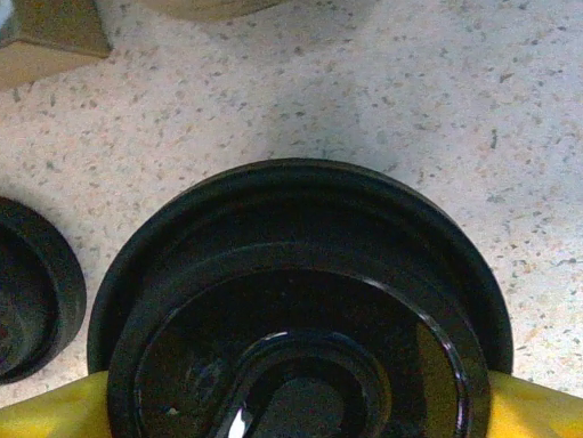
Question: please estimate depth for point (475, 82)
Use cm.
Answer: 17.8 cm

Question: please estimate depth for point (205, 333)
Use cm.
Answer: 7.9 cm

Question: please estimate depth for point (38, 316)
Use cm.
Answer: 19.1 cm

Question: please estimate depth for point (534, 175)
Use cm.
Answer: 18.5 cm

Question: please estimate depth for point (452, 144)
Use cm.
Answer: 18.4 cm

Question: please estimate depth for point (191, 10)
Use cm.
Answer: 11.9 cm

